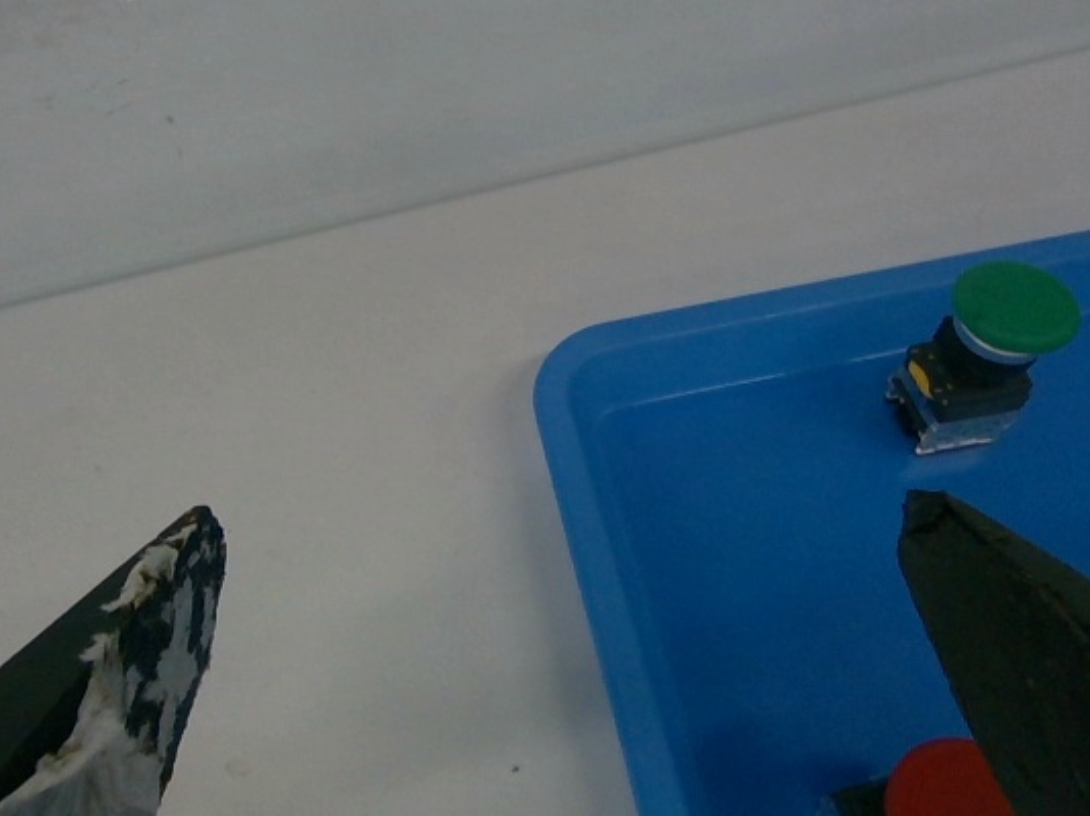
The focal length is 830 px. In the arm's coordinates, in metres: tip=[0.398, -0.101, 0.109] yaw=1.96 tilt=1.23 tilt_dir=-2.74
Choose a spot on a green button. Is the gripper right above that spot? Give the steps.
Green button: pixel (1013, 309)
Where the gripper would land: below the image
Offset right in the image ≈ 0.151 m
Offset up in the image ≈ 0.131 m
Image right, in the arm's axes = (cos(yaw), sin(yaw)) = (cos(1.96), sin(1.96)) = (-0.379, 0.925)
Image up, in the arm's axes = (-sin(yaw), cos(yaw)) = (-0.925, -0.379)
Move = offset right * image right + offset up * image up = 0.151 * (-0.379, 0.925) + 0.131 * (-0.925, -0.379) = (-0.178, 0.090) m
Goal = tip + move = (0.398, -0.101) + (-0.178, 0.090) = (0.220, -0.011) m
Distance to move = sqrt((-0.178)^2 + 0.090^2) = 0.199 m
Lined up (within 0.02 m)? 0.199 >= 0.02, so no
